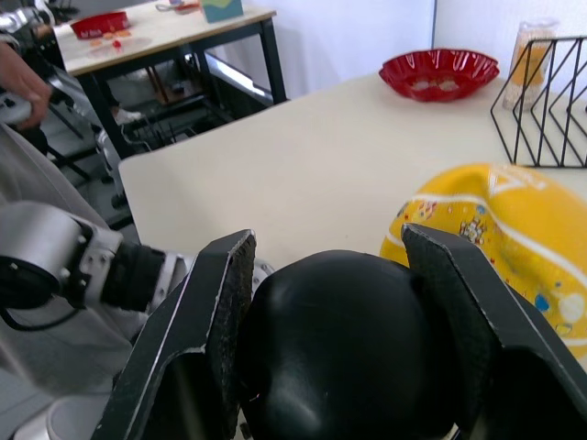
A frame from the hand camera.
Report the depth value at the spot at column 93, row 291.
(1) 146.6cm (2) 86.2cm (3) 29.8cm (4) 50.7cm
3
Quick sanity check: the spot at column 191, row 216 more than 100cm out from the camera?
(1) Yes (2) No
2
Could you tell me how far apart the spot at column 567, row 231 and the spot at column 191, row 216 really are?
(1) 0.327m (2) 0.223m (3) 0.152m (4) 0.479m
4
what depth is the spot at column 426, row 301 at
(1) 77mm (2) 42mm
1
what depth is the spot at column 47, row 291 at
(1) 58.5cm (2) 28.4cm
2
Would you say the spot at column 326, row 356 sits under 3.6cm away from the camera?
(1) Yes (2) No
2
